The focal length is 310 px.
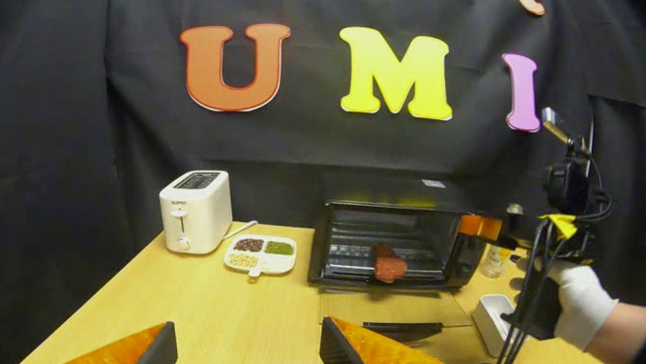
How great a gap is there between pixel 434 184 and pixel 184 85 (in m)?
0.68

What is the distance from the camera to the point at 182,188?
576 mm

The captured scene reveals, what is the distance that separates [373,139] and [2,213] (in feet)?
3.08

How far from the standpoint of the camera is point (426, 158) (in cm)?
80.9

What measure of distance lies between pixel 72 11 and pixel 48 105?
0.947 feet

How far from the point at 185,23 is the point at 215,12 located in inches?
3.54

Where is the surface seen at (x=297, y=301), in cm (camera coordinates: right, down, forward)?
(-3.6, 23.3, 48.7)

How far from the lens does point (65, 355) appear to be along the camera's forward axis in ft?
0.77

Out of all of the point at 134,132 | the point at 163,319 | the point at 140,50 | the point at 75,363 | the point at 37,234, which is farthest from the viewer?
the point at 134,132

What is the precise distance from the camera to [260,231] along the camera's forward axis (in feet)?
2.45

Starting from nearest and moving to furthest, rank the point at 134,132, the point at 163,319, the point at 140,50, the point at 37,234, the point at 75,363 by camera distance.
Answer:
1. the point at 75,363
2. the point at 163,319
3. the point at 37,234
4. the point at 140,50
5. the point at 134,132

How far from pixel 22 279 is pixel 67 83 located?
1.867ft

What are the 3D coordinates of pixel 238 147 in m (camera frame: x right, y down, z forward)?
(-0.219, -0.106, 0.769)

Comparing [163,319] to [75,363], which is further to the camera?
[163,319]

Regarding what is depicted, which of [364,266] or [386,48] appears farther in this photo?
[386,48]

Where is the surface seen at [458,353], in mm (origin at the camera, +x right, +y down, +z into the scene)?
(237, 293, 379)

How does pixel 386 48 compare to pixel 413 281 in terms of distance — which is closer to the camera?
pixel 413 281

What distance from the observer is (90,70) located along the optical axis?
550mm

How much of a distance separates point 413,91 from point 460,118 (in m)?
0.16

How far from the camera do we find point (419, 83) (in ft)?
2.53

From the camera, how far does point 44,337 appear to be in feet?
1.49

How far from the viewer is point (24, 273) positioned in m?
0.43

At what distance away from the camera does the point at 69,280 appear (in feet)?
1.84
